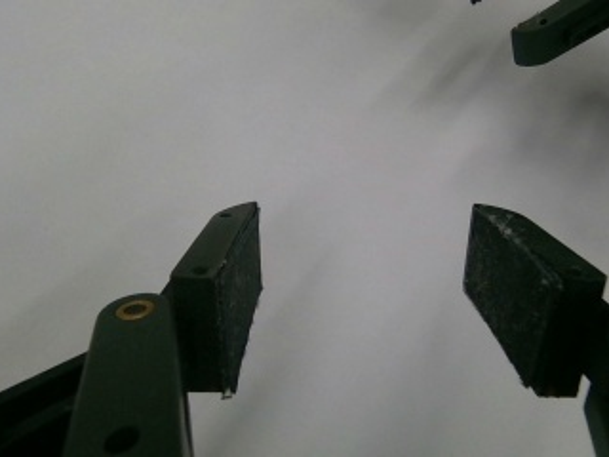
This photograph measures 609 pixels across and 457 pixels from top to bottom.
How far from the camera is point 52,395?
67 millimetres

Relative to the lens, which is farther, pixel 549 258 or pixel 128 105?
pixel 128 105

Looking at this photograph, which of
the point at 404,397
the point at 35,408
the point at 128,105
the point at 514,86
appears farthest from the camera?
the point at 514,86

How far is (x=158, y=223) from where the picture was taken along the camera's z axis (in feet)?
0.545

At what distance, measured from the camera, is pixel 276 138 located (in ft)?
0.644

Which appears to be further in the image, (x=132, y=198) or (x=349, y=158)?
(x=349, y=158)

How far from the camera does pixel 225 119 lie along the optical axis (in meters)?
0.195

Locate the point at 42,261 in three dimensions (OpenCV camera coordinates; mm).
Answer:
(-93, 12, 151)

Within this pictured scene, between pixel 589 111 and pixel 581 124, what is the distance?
1.6 centimetres

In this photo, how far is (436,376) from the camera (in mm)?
161

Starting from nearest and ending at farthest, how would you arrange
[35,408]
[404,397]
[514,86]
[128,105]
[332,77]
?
1. [35,408]
2. [404,397]
3. [128,105]
4. [332,77]
5. [514,86]

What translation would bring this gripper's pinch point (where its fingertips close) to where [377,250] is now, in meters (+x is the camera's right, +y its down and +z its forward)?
(0.017, 0.008, 0.070)

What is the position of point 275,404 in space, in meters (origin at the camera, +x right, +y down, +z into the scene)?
(-0.010, 0.062, 0.145)

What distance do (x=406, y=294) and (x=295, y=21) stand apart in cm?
16.4

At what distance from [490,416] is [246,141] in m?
0.155

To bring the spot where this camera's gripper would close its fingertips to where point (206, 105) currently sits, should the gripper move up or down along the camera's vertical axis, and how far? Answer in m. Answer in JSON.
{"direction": "up", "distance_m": 0.060}

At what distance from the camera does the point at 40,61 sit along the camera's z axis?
0.619 ft

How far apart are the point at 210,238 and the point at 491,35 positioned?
10.37 inches

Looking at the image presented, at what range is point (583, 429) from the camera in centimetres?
16.3

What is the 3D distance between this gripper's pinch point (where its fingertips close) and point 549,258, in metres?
0.048

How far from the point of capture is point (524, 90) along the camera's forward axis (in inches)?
9.81

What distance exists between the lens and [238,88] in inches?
8.07

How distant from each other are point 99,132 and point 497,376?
19.6cm

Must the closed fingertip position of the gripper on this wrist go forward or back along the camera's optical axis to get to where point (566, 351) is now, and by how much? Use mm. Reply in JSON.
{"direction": "back", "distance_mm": 39}

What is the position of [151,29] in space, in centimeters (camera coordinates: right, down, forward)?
(-7.7, -10.0, 21.0)

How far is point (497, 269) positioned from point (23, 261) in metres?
0.154

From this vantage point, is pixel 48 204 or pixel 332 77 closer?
pixel 48 204
